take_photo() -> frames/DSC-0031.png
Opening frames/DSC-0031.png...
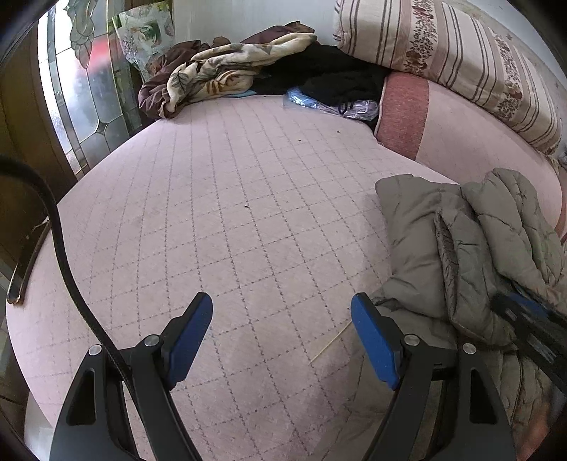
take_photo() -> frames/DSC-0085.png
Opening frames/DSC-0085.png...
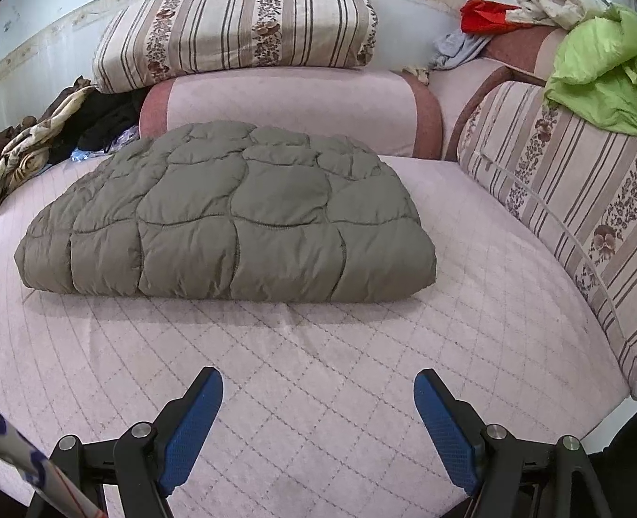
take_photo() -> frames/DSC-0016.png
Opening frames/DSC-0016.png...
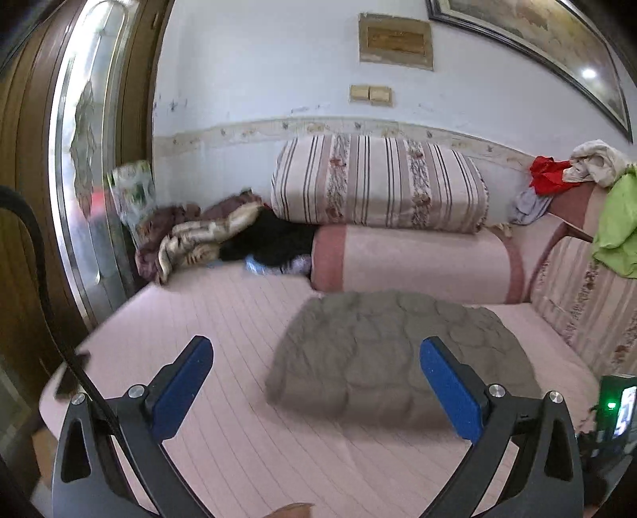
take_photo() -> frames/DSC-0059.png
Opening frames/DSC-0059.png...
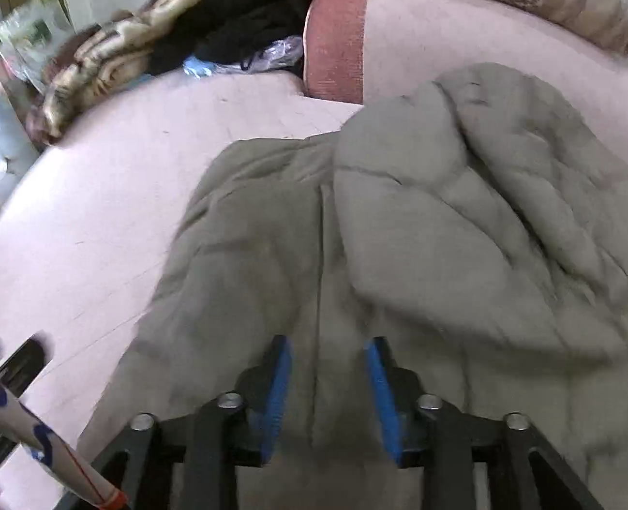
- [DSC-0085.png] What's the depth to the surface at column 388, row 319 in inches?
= 11.7
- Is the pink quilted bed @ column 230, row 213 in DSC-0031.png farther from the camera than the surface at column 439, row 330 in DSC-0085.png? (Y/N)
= N
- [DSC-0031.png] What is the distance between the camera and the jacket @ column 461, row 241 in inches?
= 5.8
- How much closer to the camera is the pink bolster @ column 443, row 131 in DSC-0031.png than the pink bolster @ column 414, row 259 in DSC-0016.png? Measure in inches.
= 15.2
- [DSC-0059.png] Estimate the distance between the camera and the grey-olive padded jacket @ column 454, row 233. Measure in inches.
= 4.5
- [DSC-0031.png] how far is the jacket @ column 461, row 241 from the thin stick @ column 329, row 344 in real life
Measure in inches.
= 5.9
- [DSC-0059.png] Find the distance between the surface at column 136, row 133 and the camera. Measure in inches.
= 14.5
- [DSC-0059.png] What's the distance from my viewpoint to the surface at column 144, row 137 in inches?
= 14.1
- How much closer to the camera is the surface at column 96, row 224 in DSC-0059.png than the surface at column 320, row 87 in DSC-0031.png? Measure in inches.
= 7.2
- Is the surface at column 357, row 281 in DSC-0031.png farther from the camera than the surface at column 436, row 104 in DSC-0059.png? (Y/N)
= Y
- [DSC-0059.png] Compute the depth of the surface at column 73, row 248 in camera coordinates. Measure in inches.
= 9.9
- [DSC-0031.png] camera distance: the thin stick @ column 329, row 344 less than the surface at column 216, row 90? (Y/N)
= Y
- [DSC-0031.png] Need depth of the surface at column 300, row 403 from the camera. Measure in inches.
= 5.2
